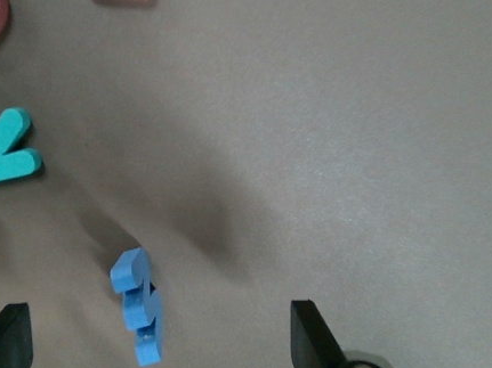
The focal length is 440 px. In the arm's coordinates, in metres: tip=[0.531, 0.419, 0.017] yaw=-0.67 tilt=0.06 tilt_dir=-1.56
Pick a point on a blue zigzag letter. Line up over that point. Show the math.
Blue zigzag letter: pixel (137, 312)
Going straight down, the gripper lands at: (162, 295)
Offset right in the image ~ -0.008 m
Offset up in the image ~ 0.004 m
Image right, in the arm's axes = (cos(yaw), sin(yaw)) = (cos(-0.67), sin(-0.67)) = (0.784, -0.621)
Image up, in the arm's axes = (-sin(yaw), cos(yaw)) = (0.621, 0.784)
Move = offset right * image right + offset up * image up = -0.008 * (0.784, -0.621) + 0.004 * (0.621, 0.784) = (-0.004, 0.008) m
Goal = tip + move = (0.531, 0.419) + (-0.004, 0.008) = (0.527, 0.427) m
Length of the move = sqrt((-0.004)**2 + 0.008**2) = 0.009 m
Already lined up (within 0.02 m)? 0.009 < 0.02, so yes
